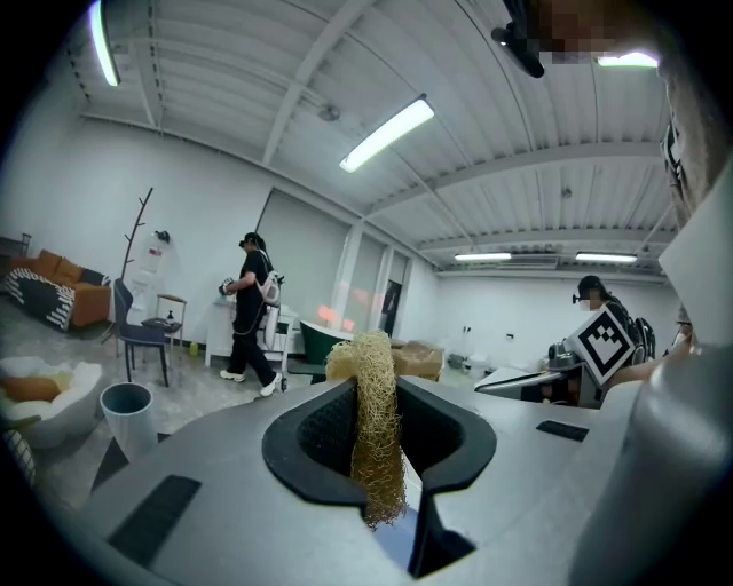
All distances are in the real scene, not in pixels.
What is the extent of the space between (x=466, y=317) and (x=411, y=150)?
4.143 metres

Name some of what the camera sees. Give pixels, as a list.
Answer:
- scrubber (373, 435)

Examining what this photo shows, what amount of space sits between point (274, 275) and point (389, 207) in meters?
2.073

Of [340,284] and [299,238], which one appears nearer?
[299,238]

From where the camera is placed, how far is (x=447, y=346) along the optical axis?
4332 mm

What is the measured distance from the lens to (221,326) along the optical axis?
59.55 inches

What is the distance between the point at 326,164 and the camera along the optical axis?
2.112m

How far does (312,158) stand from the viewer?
201.1 centimetres

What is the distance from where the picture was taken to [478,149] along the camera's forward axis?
1375 millimetres

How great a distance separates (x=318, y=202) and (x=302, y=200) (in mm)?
291

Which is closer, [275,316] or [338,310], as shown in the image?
[275,316]

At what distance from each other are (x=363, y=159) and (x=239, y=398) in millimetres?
2624

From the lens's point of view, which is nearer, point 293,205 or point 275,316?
point 275,316

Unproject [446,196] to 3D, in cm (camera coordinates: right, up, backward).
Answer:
(109.7, 142.7, -229.2)

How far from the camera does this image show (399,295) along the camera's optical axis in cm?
439.5

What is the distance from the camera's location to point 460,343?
4.281 m

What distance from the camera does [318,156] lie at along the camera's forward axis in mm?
1957

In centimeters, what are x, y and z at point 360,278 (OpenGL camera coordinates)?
(-25.3, 25.7, -349.4)
